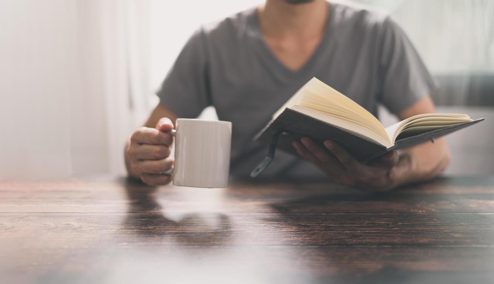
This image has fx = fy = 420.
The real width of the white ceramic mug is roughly 3.1 inches.
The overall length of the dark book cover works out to 11.8 inches.
